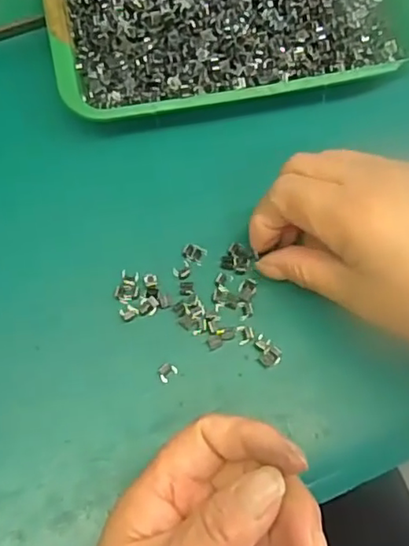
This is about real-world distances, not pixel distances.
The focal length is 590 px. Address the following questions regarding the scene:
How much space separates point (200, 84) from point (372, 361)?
0.171 meters

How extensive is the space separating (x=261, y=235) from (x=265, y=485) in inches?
4.57

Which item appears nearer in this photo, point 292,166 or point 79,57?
point 292,166

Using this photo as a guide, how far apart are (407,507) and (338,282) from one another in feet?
1.201

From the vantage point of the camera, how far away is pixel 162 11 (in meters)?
0.326

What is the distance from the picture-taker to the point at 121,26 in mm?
327

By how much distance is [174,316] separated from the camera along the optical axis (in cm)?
29.7

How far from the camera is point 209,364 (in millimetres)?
291

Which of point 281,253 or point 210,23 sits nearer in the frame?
point 281,253

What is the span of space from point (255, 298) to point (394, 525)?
13.01 inches

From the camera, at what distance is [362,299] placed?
26.0 cm

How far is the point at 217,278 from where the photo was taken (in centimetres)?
30.5

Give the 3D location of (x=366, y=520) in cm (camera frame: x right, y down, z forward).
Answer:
(13.4, 20.6, 51.0)

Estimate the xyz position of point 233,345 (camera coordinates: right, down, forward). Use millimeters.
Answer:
(14, 36, 295)

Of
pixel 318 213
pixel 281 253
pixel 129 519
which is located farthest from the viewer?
pixel 281 253

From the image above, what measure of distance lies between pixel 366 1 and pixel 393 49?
0.033 metres

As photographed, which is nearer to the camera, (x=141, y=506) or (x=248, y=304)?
(x=141, y=506)

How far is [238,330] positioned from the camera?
0.297 meters

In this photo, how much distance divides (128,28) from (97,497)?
245mm

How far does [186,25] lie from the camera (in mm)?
326

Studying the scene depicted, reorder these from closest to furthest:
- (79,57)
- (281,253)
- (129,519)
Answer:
(129,519), (281,253), (79,57)

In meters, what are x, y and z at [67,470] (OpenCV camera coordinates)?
(-0.063, 0.090, 0.270)

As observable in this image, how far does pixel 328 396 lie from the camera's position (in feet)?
0.964
